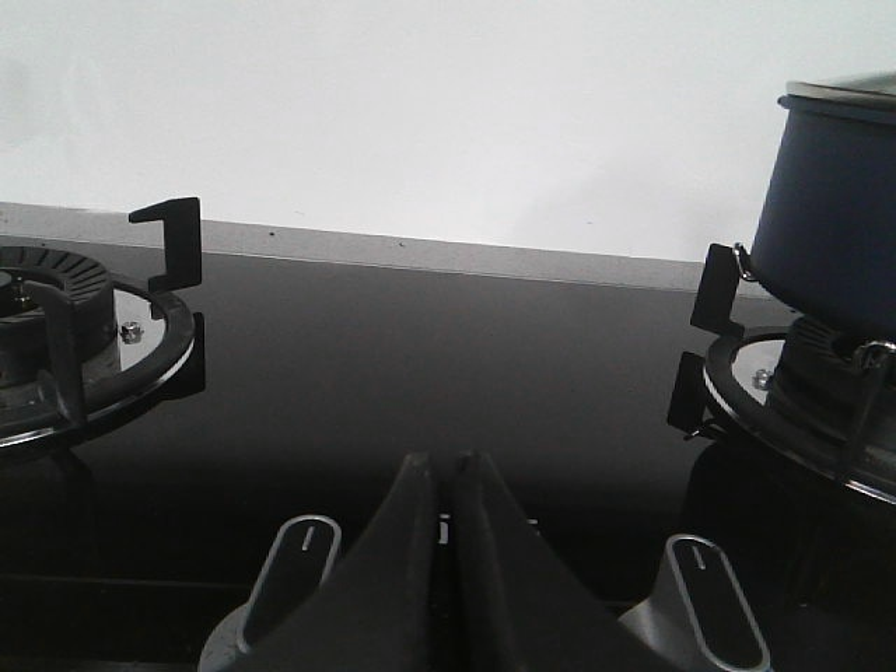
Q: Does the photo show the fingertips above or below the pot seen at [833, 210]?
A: below
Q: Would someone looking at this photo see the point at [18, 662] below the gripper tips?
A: yes
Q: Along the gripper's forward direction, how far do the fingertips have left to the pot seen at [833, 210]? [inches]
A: 6.7 in
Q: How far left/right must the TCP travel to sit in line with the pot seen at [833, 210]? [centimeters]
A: 15.3 cm right
